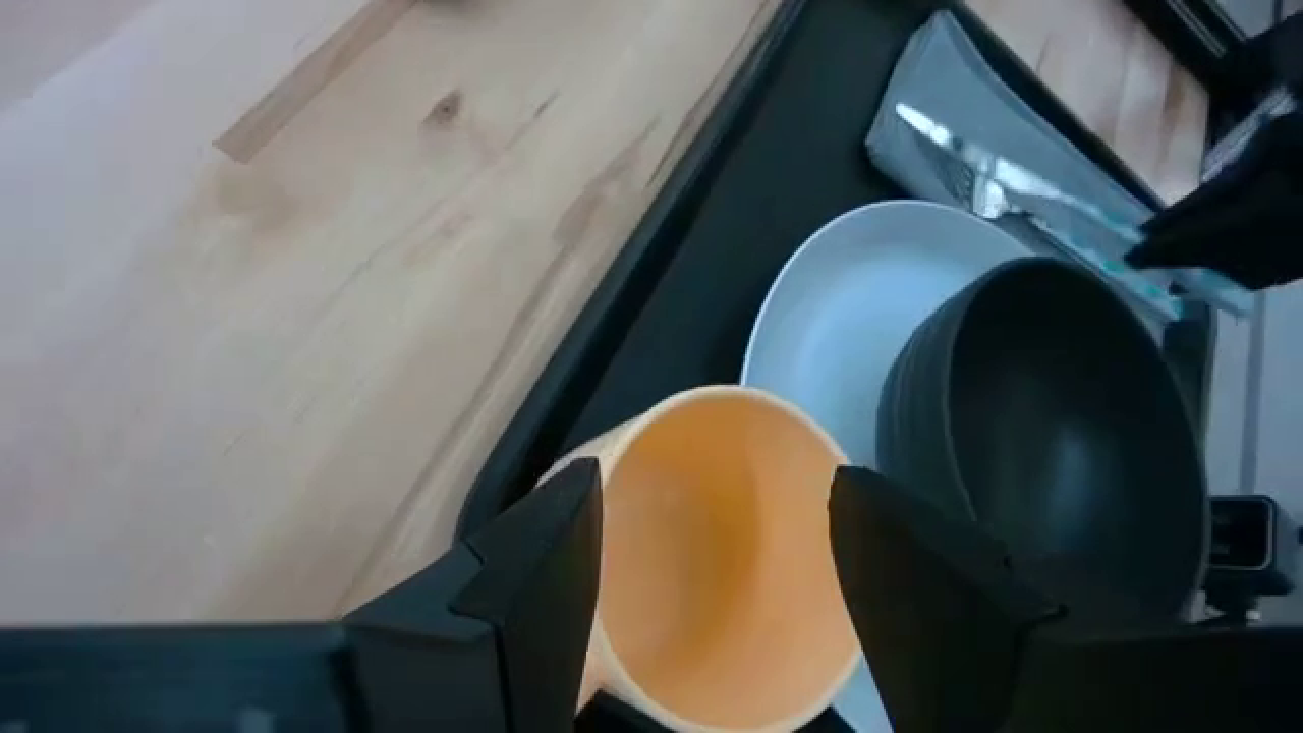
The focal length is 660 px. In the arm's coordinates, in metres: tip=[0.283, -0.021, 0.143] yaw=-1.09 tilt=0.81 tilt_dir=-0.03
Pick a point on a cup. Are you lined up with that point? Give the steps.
Cup: at (721, 648)
Where the gripper would land if lowered straight down: (501, 547)
Gap right in the image ≈ 0.065 m
Gap up in the image ≈ -0.033 m
Image right, in the arm's axes = (cos(yaw), sin(yaw)) = (cos(-1.09), sin(-1.09)) = (0.462, -0.887)
Image up, in the arm's axes = (-sin(yaw), cos(yaw)) = (0.887, 0.462)
Move = gap right × image right + gap up × image up = 0.065 × (0.462, -0.887) + (-0.033) × (0.887, 0.462) = (0.001, -0.073) m
Target = tip + move = (0.283, -0.021) + (0.001, -0.073) = (0.284, -0.094) m
Length of the move = √(0.001² + (-0.073)²) = 0.073 m
Lined up (within 0.02 m)? 0.073 ≥ 0.02, so no
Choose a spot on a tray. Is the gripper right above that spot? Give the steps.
Tray: at (776, 172)
Where the gripper would land if lowered straight down: (501, 547)
Gap right in the image ≈ 0.119 m
Gap up in the image ≈ 0.184 m
Image right, in the arm's axes = (cos(yaw), sin(yaw)) = (cos(-1.09), sin(-1.09)) = (0.462, -0.887)
Image up, in the arm's axes = (-sin(yaw), cos(yaw)) = (0.887, 0.462)
Move = gap right × image right + gap up × image up = 0.119 × (0.462, -0.887) + 0.184 × (0.887, 0.462) = (0.218, -0.021) m
Target = tip + move = (0.283, -0.021) + (0.218, -0.021) = (0.501, -0.042) m
Length of the move = √(0.218² + (-0.021)²) = 0.219 m
Lined up (within 0.02 m)? 0.219 ≥ 0.02, so no
